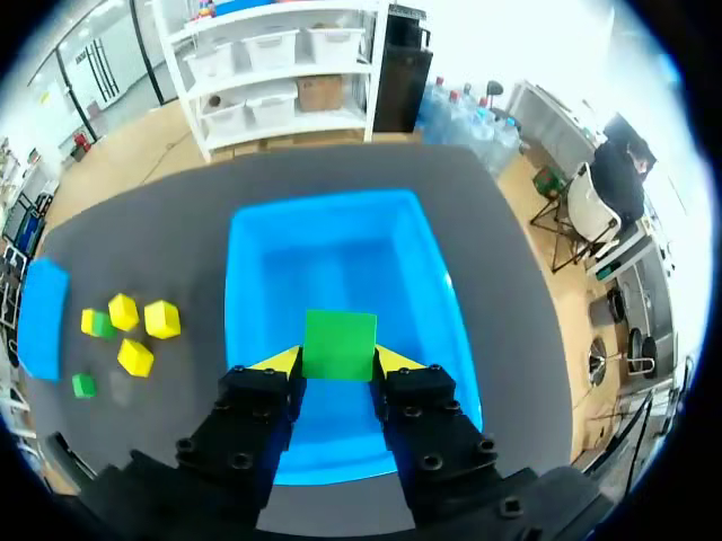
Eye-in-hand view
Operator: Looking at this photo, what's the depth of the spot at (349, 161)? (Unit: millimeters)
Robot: 333
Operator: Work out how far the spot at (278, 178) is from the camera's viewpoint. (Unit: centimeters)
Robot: 31.3
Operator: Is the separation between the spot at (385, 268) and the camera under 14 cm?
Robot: nope
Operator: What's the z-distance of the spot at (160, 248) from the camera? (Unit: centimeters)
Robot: 25.6
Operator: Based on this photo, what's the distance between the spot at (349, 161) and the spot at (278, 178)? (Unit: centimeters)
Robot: 10.7
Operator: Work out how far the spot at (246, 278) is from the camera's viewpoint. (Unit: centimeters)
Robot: 19.4
